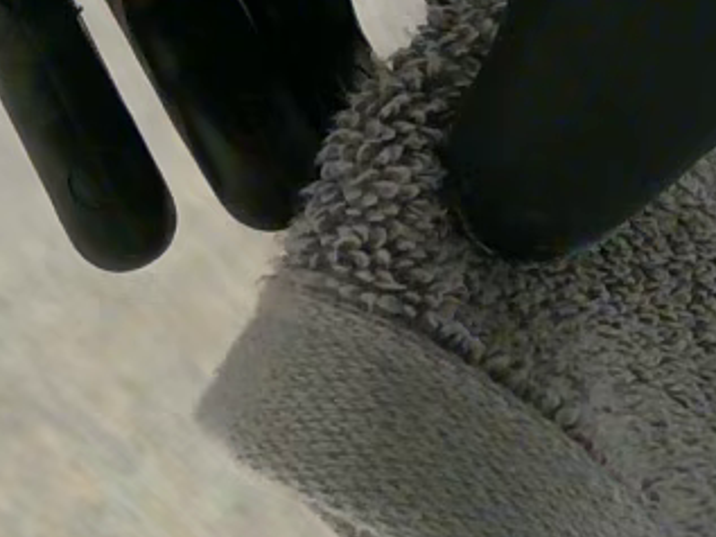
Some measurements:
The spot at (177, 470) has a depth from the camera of 0.62 m.
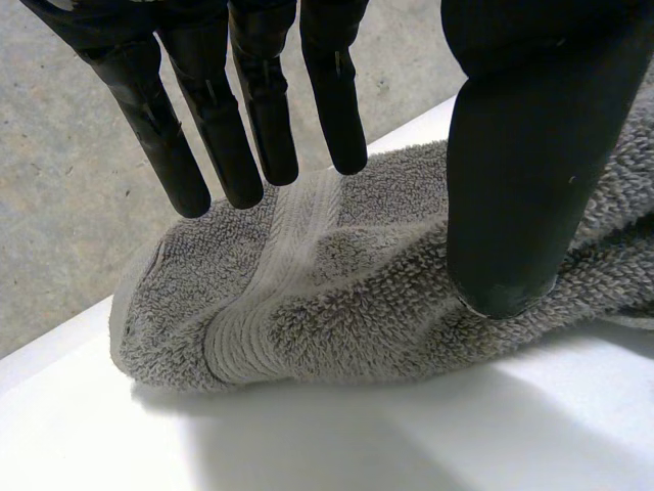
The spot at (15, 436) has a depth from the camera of 0.31 m.
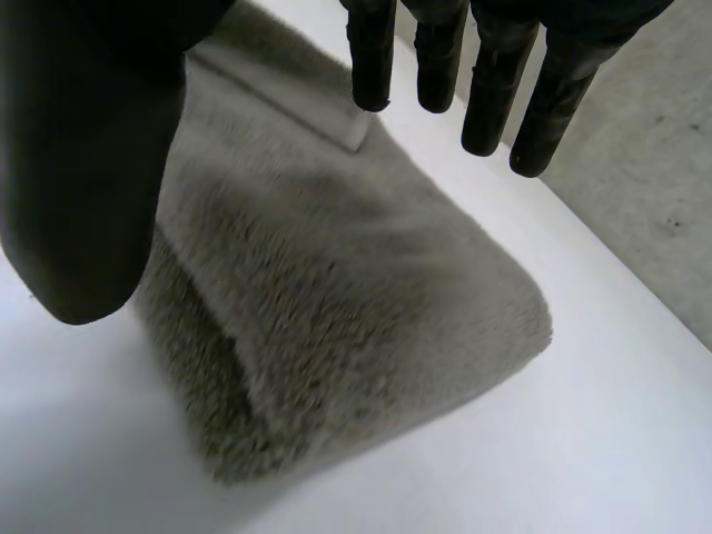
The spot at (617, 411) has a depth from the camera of 0.34 m.
